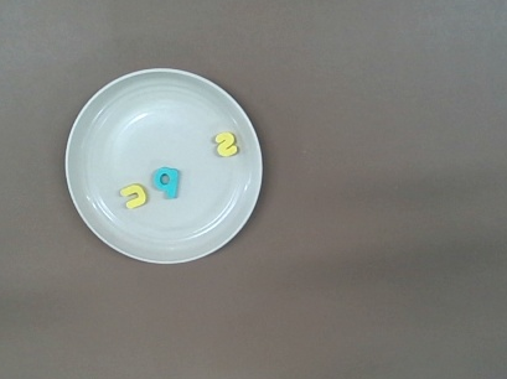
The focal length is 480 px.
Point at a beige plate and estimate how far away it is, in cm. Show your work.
Position in the image: (169, 104)
Edges: (65, 165), (262, 165)
Span in pixels = 262 − 65 = 197 px
Actual span ≈ 20.0 cm
Depth = focal length × actual span ÷ span in pixels = 480 × 20.0 ÷ 197 = 48.7 cm
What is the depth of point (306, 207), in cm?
52.1
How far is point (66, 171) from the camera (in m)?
0.486
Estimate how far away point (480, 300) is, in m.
0.552
